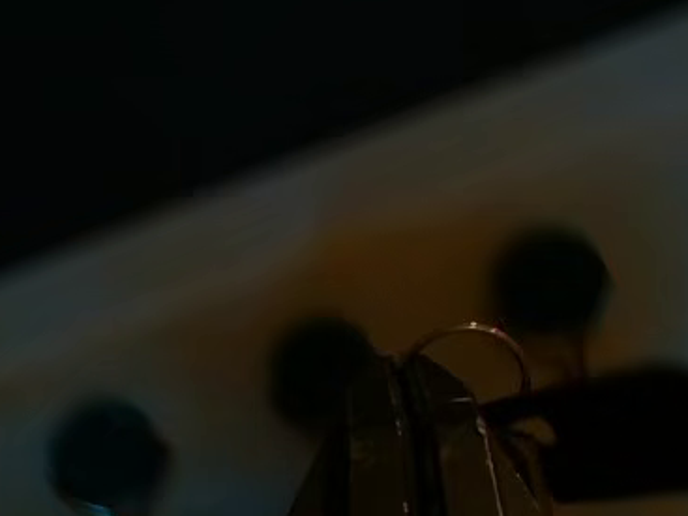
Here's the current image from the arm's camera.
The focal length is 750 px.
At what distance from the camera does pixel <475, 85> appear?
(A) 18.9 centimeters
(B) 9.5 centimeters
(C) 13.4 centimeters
C

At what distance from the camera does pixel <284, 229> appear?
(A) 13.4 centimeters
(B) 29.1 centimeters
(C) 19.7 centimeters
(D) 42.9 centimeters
A

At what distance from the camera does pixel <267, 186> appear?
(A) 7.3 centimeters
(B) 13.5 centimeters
B

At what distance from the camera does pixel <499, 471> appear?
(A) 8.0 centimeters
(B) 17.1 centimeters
A

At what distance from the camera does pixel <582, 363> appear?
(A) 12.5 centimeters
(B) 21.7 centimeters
A

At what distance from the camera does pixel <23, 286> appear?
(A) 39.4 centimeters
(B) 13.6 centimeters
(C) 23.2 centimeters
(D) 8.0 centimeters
B

